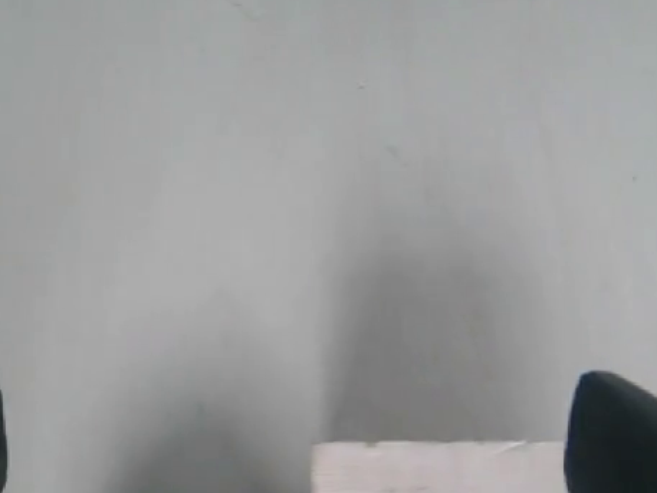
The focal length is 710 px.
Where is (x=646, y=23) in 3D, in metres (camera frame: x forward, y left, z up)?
(0.368, -0.160, 0.113)

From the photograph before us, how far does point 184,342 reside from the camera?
303mm

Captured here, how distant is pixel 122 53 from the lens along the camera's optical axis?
365mm

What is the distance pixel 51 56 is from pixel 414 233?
213mm

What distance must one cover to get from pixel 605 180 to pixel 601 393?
9.41 inches

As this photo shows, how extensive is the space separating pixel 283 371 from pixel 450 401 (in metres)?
0.069

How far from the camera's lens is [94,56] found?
1.197 feet

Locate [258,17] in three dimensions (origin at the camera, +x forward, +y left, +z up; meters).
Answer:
(0.374, 0.038, 0.122)

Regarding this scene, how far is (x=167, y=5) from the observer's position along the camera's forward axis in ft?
1.243

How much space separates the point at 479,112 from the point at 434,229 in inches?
2.64

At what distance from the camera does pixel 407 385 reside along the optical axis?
29.5 cm

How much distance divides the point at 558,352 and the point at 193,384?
151 mm

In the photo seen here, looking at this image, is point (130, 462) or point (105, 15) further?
point (105, 15)

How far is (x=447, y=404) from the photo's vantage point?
0.956ft

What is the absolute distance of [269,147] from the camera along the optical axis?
341 millimetres

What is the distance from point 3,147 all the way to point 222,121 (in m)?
0.110

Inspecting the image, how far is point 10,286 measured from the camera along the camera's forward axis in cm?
31.6

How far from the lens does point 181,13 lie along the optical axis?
37.6cm

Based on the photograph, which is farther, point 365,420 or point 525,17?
point 525,17

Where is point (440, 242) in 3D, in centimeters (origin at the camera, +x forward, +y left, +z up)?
(32.0, -5.0, 0.2)
